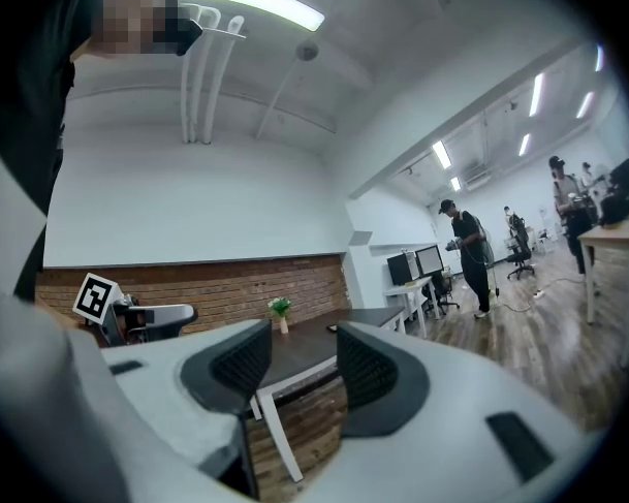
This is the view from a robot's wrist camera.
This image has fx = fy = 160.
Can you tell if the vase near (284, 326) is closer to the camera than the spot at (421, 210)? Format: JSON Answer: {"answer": true}
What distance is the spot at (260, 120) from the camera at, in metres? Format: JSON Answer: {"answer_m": 1.51}
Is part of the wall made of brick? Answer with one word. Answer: Yes
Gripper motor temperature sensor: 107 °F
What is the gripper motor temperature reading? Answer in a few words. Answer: 107 °F
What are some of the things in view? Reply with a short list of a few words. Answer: Tables, monitors, people, flowers, gripper jaws
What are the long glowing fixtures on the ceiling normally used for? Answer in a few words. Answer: Lighting the room
